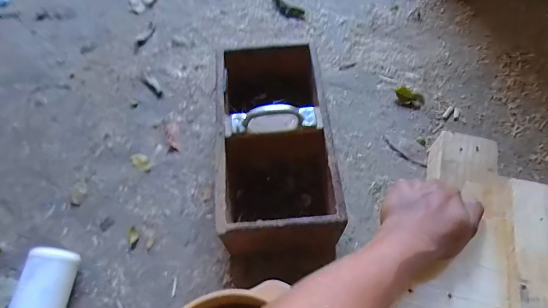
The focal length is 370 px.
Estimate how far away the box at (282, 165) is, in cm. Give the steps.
Edge pixels: (264, 45), (284, 250)
Physical size ≈ 33.4 cm
Size in the image = sqrt((284 - 264)^2 + (250 - 45)^2) = 206 px
Distance from the camera = focal length * physical size / size in the image = 370 * 33.4 / 206 = 60.0 cm
